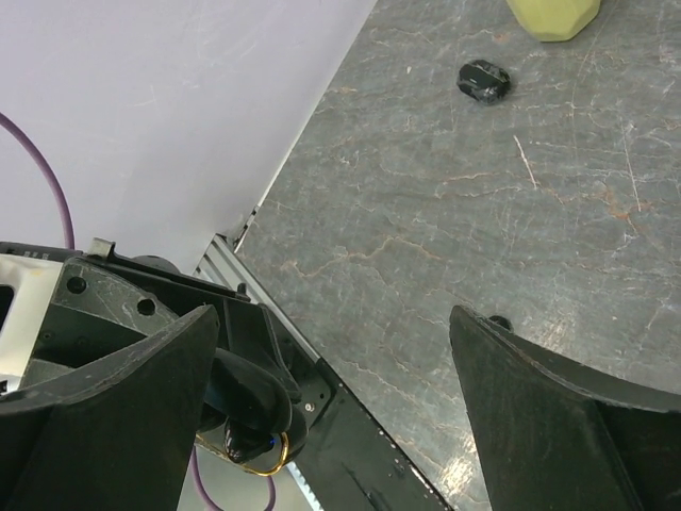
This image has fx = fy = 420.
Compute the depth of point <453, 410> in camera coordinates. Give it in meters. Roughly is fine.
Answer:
0.40
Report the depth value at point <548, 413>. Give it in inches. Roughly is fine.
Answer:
3
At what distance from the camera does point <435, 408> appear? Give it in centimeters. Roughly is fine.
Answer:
41
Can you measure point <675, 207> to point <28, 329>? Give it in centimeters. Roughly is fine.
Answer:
44
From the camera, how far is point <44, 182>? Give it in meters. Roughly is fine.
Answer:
0.58
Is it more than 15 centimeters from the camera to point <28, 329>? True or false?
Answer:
true
